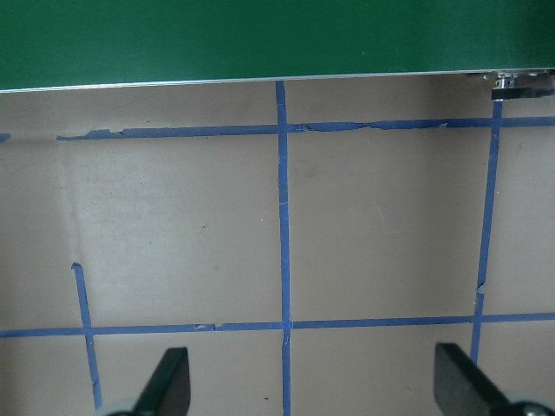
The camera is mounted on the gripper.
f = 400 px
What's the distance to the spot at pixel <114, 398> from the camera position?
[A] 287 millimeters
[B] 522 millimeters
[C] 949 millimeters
[B] 522 millimeters
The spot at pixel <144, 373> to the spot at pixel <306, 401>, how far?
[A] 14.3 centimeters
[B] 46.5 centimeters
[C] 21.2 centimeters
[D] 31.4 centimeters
[C] 21.2 centimeters
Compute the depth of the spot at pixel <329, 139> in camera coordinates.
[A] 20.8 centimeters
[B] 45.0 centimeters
[B] 45.0 centimeters
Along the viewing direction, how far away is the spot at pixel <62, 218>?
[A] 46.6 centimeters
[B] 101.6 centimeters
[A] 46.6 centimeters
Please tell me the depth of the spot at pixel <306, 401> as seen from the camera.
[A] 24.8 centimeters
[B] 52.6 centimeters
[B] 52.6 centimeters
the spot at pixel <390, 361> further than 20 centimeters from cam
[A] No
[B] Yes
[B] Yes
